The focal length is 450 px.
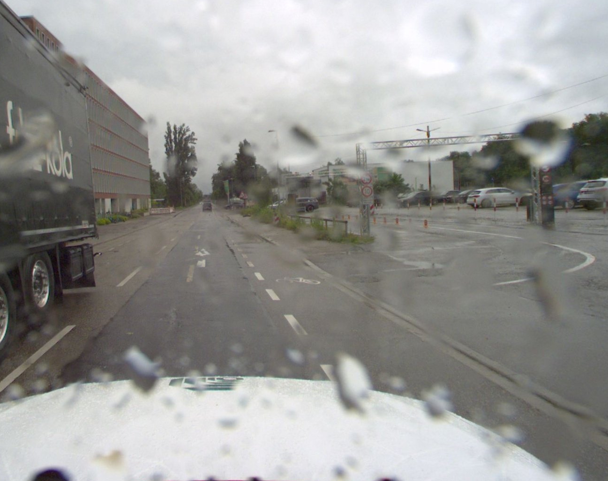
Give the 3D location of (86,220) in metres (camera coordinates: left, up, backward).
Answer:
(3.80, 0.32, -7.34)

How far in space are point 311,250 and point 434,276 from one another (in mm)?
5515

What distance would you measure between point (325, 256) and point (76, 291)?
7.09 metres

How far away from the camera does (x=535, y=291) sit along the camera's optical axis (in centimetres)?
777

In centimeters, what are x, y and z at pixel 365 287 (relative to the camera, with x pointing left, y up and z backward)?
(-100, -80, -858)

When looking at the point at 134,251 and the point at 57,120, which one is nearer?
the point at 57,120

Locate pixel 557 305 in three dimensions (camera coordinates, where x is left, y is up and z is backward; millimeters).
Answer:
(-3239, -822, -7087)

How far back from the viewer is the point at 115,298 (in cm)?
670

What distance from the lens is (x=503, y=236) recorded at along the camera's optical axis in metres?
15.2

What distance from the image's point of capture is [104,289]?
765cm

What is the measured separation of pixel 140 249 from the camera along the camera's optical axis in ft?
50.1

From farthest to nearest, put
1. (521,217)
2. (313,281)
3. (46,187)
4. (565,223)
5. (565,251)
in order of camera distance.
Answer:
(521,217)
(565,223)
(565,251)
(313,281)
(46,187)

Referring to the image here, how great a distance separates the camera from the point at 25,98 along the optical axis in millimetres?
4700

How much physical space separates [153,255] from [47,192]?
7.31 m

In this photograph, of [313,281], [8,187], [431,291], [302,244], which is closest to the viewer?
[8,187]

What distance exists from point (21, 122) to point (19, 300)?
202 cm

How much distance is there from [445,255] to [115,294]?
8330 millimetres

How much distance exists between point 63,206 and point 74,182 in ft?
2.38

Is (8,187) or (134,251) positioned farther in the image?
(134,251)

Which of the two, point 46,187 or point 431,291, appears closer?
point 46,187

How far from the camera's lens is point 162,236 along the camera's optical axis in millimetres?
21517

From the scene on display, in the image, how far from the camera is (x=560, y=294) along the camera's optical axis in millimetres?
7490

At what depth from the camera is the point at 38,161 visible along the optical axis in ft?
16.9
